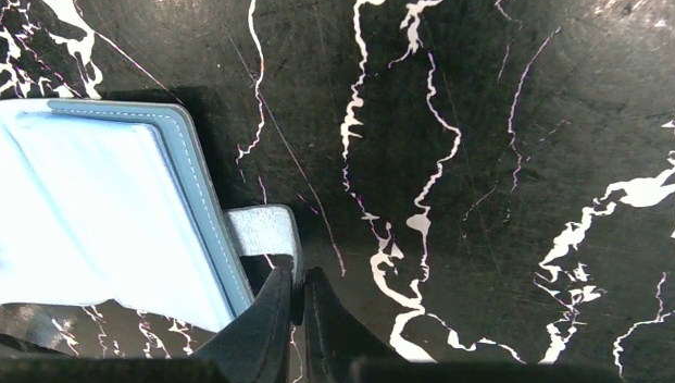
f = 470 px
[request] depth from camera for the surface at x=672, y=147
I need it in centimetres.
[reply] The surface at x=672, y=147 sits about 11.0 cm away.
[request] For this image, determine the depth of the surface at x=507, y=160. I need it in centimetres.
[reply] Roughly 12.3 cm from the viewpoint.
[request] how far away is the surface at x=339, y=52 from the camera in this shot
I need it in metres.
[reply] The camera is 0.117 m from the surface at x=339, y=52.
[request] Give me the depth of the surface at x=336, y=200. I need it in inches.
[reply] 5.8 in or so.
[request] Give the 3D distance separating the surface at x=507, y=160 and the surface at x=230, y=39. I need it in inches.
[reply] Roughly 3.0 in in a straight line.
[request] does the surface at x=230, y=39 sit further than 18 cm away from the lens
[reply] nope
